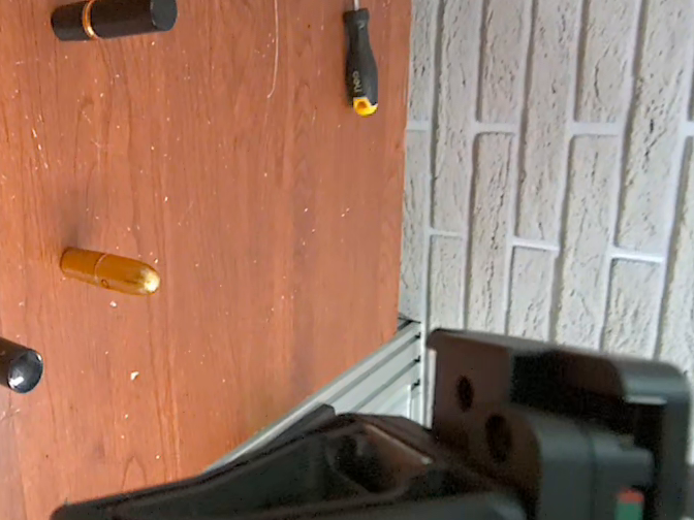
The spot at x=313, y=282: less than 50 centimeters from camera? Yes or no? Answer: No.
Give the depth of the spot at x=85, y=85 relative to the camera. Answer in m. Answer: 0.394 meters.
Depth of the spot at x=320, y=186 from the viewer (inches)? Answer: 25.3 inches.
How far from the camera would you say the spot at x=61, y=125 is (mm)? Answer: 382 millimeters.
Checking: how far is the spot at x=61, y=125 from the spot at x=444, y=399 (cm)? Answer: 29.9 centimeters.
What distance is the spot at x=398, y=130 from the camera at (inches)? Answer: 30.1 inches.
